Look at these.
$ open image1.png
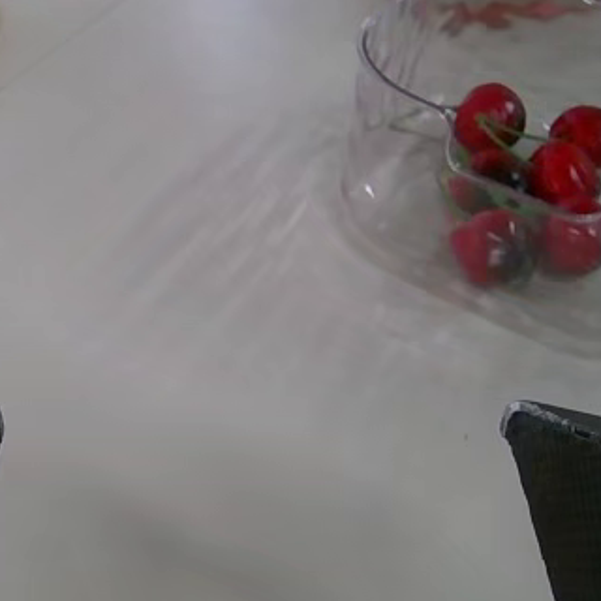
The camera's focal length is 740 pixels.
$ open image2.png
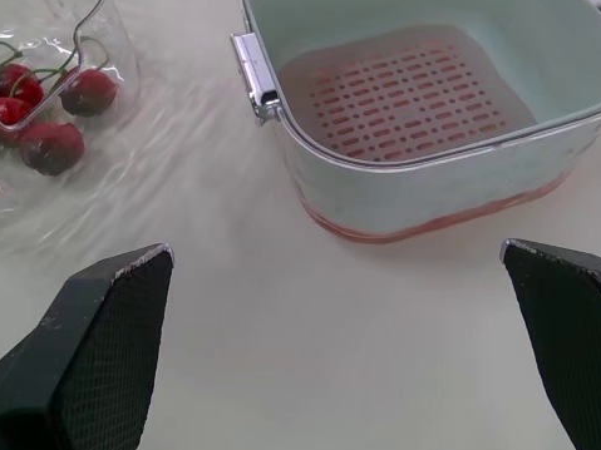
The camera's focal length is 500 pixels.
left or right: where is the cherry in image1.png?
right
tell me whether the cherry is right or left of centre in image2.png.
left
